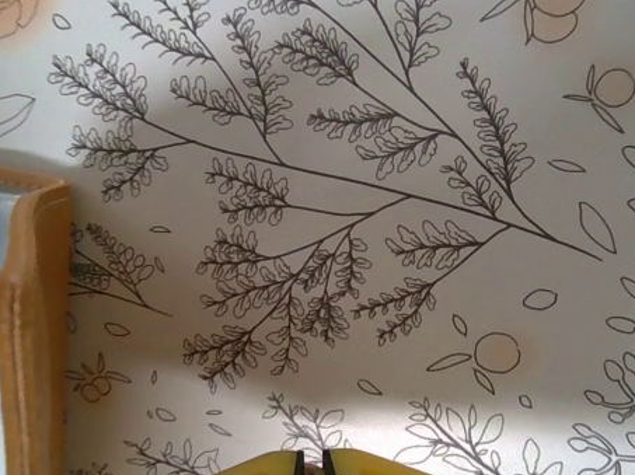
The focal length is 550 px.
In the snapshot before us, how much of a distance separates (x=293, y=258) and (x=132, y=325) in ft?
0.142

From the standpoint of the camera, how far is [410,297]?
0.114m

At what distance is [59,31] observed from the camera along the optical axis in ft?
0.403

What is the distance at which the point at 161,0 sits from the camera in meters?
0.117

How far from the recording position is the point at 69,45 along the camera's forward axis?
0.123m

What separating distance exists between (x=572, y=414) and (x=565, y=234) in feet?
0.121

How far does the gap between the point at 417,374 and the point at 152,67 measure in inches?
3.44

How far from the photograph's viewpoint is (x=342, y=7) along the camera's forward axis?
0.361 ft

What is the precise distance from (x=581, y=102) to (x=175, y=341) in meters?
0.098

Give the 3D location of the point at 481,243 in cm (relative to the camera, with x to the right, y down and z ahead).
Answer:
(3.3, 0.1, 11.0)

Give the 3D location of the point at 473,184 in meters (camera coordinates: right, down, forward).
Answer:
(0.031, -0.010, 0.109)

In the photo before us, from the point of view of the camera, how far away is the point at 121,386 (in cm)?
13.1

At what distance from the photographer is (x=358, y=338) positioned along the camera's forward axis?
11.7cm

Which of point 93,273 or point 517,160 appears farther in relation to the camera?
point 93,273

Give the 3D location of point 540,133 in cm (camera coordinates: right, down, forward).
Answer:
(4.2, -2.0, 10.5)

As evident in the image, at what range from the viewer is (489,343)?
0.112 meters

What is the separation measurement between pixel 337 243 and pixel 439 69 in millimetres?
40

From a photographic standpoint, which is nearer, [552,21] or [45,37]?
[552,21]

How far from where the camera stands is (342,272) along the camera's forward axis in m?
0.116

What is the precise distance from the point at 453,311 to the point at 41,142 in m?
0.101

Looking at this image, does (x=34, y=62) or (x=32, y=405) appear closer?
(x=32, y=405)
